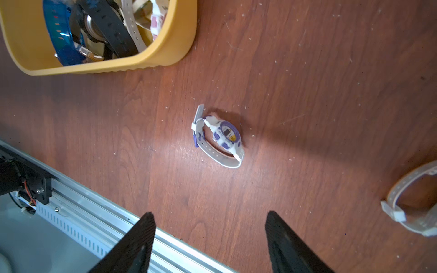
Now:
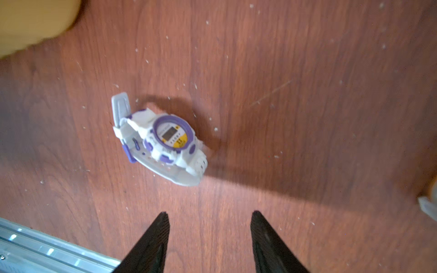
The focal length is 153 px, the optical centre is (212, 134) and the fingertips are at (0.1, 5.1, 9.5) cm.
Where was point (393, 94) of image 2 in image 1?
[364, 132]
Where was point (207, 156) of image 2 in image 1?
[245, 151]
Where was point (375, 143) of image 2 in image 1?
[354, 160]
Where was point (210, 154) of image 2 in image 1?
[246, 151]
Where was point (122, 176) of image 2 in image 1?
[178, 157]
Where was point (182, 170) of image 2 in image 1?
[229, 156]
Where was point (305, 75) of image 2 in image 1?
[313, 113]
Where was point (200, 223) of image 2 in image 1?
[228, 201]
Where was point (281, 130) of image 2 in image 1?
[295, 142]
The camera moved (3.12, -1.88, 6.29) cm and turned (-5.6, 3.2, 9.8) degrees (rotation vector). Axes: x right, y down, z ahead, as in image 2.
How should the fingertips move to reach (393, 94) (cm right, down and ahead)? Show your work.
Same point in image 1: (364, 132)
Lens distortion: small
Without the rotation = (364, 132) rotated by (5.6, -3.2, -9.8) degrees = (346, 93)
Shift in x = 346 - 393 = -47 px
Pixels from centre = 346 - 212 = 134 px
Depth = (focal length * move right - pixels from centre * move ahead) / shift = (153 * 3.12 - 134 * 6.29) / (-47) = (477.36 - 842.86) / (-47) = -365.5 / (-47) = 7.8 cm
Right of the camera = (x - centre x) * depth / focal length = (393 - 212) * 7.8 / 153 = 9.2 cm
Down from the camera = (y - centre y) * depth / focal length = (94 - 134) * 7.8 / 153 = -2.0 cm
From the fingertips = (right, down, depth) - fingertips = (9.2, -2.0, 7.8) - (0.1, 5.1, 9.5) = (9.1, -7.1, -1.7) cm
Would the fingertips close on that exact spot? no
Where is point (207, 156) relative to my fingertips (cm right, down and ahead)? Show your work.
Same point in image 1: (245, 151)
Lens distortion: small
Without the rotation = (245, 151) rotated by (5.6, -3.2, -9.8) degrees = (237, 131)
Shift in x = 237 - 207 = 30 px
Pixels from centre = 237 - 212 = 25 px
Depth = (focal length * move right - pixels from centre * move ahead) / shift = (153 * 3.12 - 25 * 6.29) / 30 = (477.36 - 157.25) / 30 = 320.11 / 30 = 10.7 cm
Right of the camera = (x - centre x) * depth / focal length = (207 - 212) * 10.7 / 153 = -0.3 cm
Down from the camera = (y - centre y) * depth / focal length = (156 - 134) * 10.7 / 153 = 1.5 cm
From the fingertips = (right, down, depth) - fingertips = (-0.3, 1.5, 10.7) - (0.1, 5.1, 9.5) = (-0.4, -3.6, 1.2) cm
Would the fingertips close on that exact spot? no
